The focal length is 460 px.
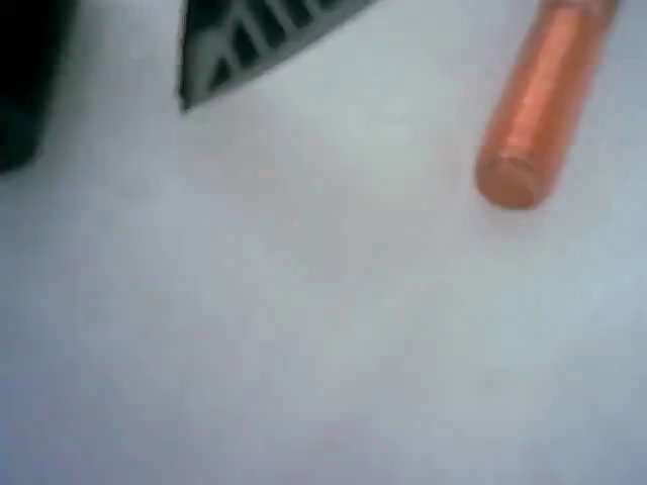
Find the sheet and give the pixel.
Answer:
(304, 334)

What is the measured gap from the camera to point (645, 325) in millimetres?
150

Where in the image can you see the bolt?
[536, 112]
